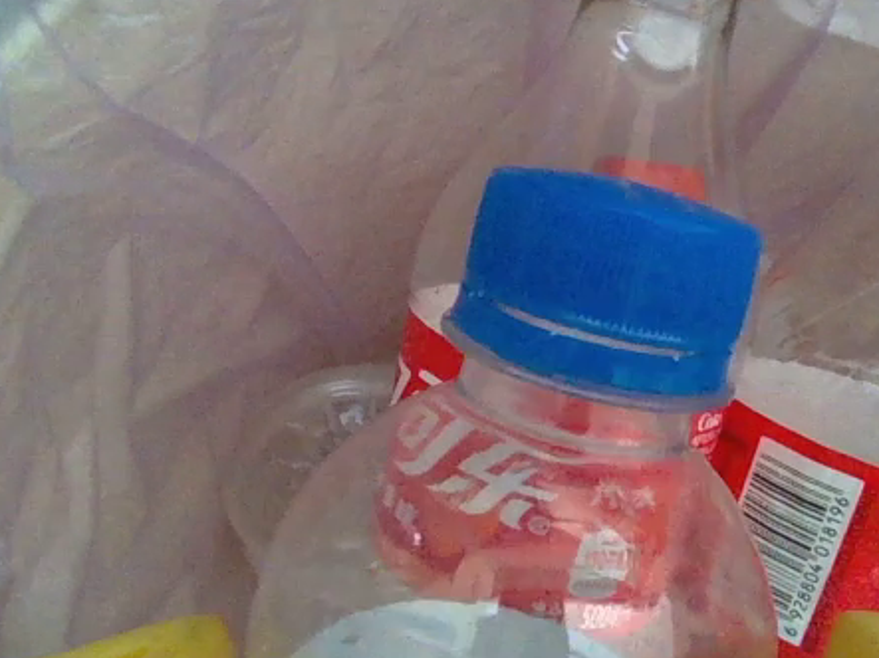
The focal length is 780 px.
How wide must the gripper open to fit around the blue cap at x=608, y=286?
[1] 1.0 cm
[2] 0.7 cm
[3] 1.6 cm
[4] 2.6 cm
[4] 2.6 cm
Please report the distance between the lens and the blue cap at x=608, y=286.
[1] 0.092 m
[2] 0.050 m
[1] 0.092 m
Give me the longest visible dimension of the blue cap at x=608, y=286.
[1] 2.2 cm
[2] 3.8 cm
[2] 3.8 cm
